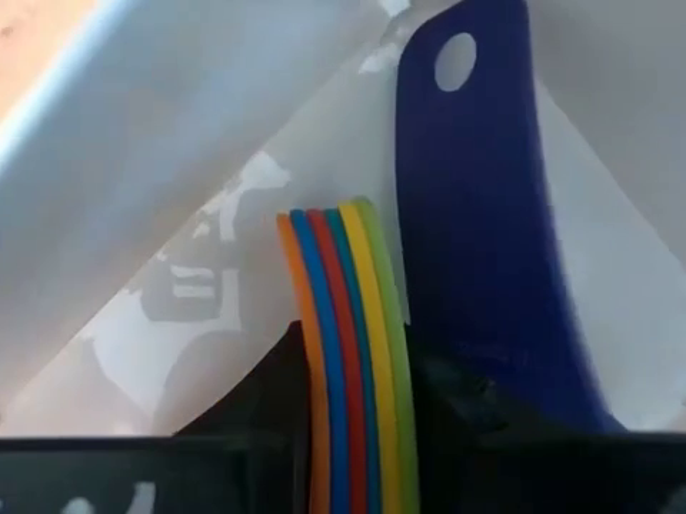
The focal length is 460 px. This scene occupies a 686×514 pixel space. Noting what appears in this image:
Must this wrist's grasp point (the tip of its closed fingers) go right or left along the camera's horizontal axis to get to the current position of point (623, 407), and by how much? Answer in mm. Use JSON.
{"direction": "right", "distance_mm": 65}

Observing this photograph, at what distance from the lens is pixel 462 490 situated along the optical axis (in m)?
0.067

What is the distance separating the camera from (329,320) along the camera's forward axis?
83 millimetres

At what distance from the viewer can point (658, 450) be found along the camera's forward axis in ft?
0.123

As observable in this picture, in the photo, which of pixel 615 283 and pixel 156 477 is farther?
pixel 615 283

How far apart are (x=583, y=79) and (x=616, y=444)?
7.7 cm

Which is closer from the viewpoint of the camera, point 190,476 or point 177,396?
point 190,476

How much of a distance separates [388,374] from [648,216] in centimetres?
6.7

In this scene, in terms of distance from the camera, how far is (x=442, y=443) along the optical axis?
7.4 centimetres

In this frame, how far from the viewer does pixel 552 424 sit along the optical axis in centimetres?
6.6

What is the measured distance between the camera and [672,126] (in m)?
0.097

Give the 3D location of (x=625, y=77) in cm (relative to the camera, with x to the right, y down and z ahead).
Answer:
(5.5, -3.5, 9.4)

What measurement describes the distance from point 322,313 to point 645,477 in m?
0.054

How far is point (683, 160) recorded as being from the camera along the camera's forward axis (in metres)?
0.099

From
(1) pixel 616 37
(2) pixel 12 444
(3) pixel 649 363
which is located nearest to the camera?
(2) pixel 12 444

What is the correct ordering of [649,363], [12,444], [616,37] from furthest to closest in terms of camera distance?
[649,363] → [616,37] → [12,444]

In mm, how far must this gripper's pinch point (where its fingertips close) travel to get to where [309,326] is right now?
28

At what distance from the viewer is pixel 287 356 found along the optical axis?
8.3cm

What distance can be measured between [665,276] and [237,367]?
3.87 inches

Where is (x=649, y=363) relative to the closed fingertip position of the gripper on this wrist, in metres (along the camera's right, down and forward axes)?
(0.069, 0.006, 0.004)

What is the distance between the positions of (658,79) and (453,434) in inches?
3.13

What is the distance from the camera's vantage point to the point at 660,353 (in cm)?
11.2

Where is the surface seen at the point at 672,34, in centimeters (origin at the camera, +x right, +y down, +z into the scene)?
(6.2, -4.2, 9.2)

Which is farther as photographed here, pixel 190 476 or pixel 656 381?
pixel 656 381

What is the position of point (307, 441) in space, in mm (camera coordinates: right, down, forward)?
(-6, 32, 81)
